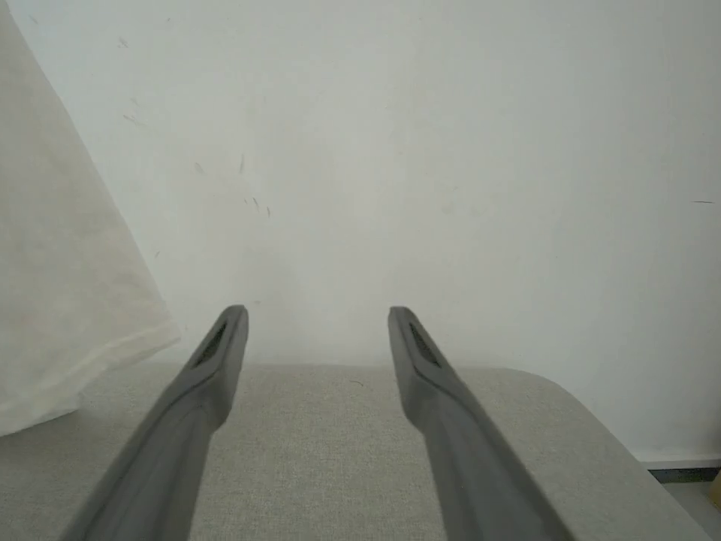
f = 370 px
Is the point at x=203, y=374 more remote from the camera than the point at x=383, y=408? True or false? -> False
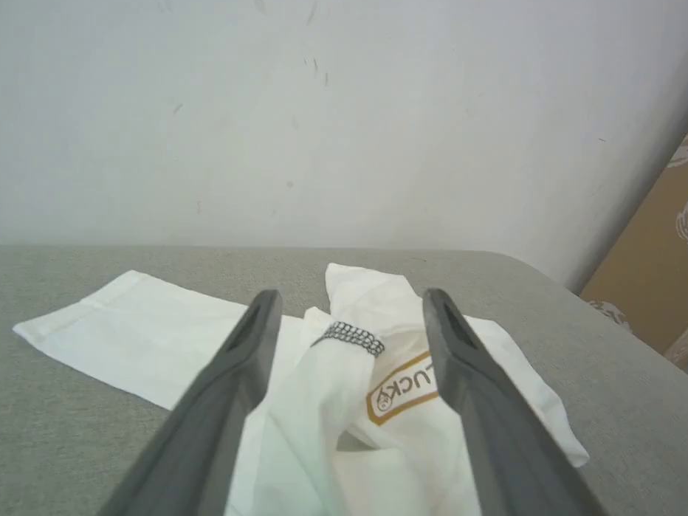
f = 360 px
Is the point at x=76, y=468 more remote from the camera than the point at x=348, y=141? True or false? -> False
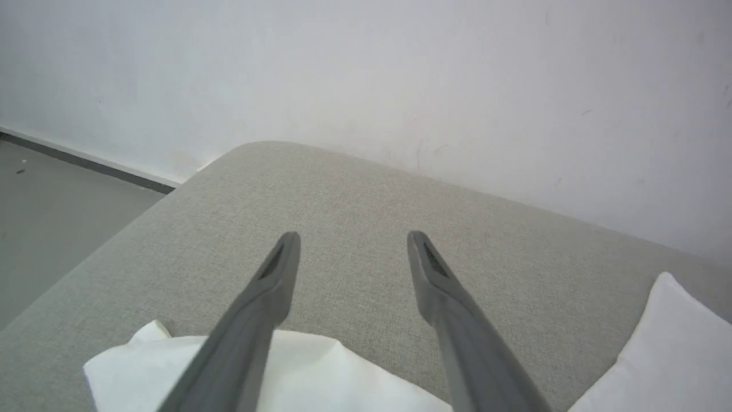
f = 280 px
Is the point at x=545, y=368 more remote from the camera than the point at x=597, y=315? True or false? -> False
